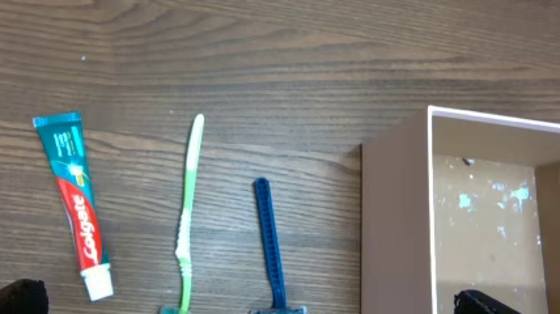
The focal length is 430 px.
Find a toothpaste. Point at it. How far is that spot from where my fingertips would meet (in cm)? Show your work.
Where the fingertips would meet: at (243, 304), depth ≈ 9.5 cm
Toothpaste: at (60, 126), depth ≈ 32.7 cm
Ahead = object depth − fingertip depth = 32.7 − 9.5 = 23.2 cm
Right of the fingertips ≈ -14.3 cm
Down from the fingertips ≈ -5.5 cm
Straight-line distance = √(ahead² + right² + down²) = √(23.2² + (-14.3)² + (-5.5)²) = 27.8 cm
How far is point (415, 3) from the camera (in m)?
0.434
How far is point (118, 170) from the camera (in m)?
0.337
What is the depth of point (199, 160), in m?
0.352
